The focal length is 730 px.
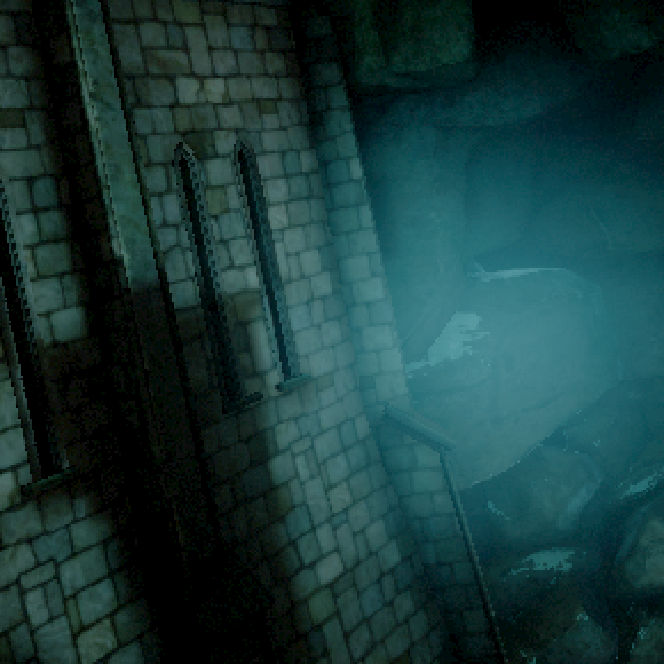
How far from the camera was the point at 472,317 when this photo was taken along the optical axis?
1429 cm

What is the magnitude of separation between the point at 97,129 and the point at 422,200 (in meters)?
5.77

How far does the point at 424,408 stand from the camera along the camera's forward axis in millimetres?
13973

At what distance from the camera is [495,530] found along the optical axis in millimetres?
17211

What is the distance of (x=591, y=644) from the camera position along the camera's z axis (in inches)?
639

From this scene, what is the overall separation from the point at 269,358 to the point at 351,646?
358cm

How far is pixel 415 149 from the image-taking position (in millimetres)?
10999

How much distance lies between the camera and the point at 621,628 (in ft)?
54.7

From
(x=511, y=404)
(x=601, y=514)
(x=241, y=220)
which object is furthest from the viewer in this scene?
(x=601, y=514)

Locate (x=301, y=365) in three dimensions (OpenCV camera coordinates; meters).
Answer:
(-0.45, 0.38, 9.48)

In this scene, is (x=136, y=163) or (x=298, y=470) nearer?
(x=136, y=163)

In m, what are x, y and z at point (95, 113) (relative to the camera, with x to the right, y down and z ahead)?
(-2.29, -2.13, 6.63)

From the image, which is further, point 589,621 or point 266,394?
point 589,621

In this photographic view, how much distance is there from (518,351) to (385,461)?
5.11 m

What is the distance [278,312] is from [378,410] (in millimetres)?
2139

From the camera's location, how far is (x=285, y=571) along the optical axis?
891 cm

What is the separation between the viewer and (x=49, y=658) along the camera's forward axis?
262 inches

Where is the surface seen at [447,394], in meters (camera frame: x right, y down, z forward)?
(1.93, 1.04, 14.04)

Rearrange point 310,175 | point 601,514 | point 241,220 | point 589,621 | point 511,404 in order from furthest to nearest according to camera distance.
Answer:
point 601,514 → point 589,621 → point 511,404 → point 310,175 → point 241,220

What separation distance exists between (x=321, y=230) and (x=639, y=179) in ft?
24.6

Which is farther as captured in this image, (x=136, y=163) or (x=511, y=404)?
(x=511, y=404)

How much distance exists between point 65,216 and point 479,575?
7.36 metres

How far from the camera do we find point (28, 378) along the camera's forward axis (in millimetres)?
6809
